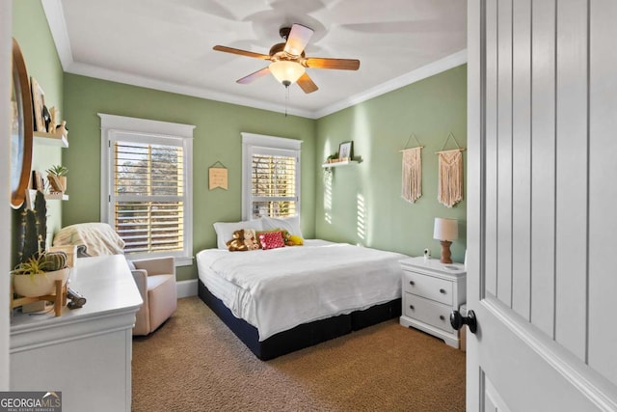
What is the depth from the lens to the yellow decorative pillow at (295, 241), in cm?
428.9
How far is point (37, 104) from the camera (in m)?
1.594
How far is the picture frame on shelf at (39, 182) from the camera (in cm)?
174.5
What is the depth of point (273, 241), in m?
4.090
